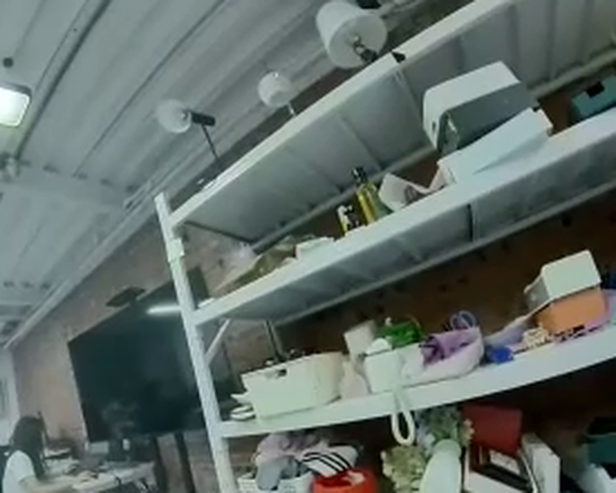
Depth estimate for the surface at <276, 265>, please.
A: 2.5 meters
B: 1.3 meters
B
The surface at <57, 400> nearer to the lens than the surface at <133, 357>?
A: Yes
B: No
B
Checking: how far is the surface at <164, 368> from my camera right now?
A: 1.4 meters
B: 0.8 meters
C: 4.5 meters
D: 2.5 meters
A
dist the surface at <133, 357> to the surface at <57, 400>?
A: 4.7 meters
B: 2.3 meters
B
The surface at <25, 146>: less than 3 meters from camera?
A: Yes
B: No
A
depth from camera for the surface at <160, 19>
A: 1.5 meters
B: 0.9 meters
A
